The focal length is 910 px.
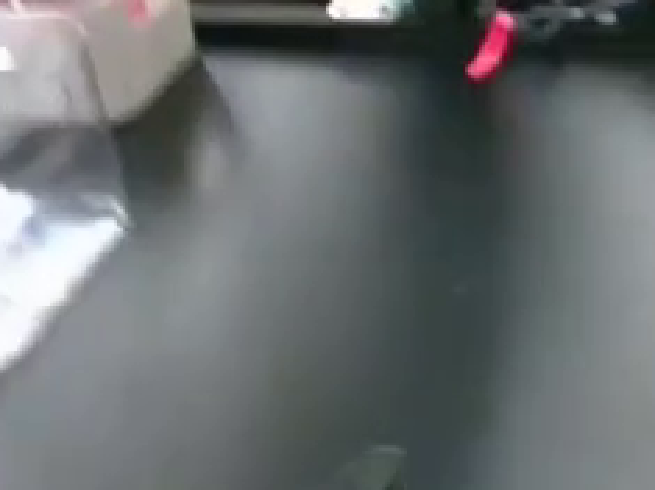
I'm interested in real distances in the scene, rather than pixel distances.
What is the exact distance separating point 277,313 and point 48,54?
249 millimetres

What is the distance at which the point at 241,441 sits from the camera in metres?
0.404

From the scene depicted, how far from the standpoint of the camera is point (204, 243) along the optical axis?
1.728ft

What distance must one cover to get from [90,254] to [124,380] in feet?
0.346

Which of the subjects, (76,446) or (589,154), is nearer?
(76,446)

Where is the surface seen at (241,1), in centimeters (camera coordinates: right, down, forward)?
(-6.1, -18.7, 75.4)

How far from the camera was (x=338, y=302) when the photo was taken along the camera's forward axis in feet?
1.530

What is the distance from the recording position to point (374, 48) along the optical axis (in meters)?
0.683

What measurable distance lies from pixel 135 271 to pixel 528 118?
0.252 meters

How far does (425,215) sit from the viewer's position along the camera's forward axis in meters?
0.511

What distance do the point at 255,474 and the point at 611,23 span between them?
1.371 feet

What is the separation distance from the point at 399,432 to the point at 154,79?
0.369 m

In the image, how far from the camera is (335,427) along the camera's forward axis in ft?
1.308

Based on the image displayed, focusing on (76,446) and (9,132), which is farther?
(9,132)

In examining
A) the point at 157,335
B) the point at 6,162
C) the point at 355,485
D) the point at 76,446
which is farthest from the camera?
the point at 6,162

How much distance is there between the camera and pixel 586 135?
21.60 inches

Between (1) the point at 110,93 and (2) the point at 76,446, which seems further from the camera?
(1) the point at 110,93

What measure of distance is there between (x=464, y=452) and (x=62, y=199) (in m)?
0.249

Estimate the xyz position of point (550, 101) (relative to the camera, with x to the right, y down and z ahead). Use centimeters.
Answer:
(14.6, -9.5, 58.9)

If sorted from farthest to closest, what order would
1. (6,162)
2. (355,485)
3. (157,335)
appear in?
(6,162), (157,335), (355,485)

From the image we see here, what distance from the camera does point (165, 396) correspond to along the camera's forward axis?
437 mm

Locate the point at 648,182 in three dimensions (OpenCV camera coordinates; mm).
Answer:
(183, -38, 501)

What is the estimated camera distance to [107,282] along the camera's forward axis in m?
0.514
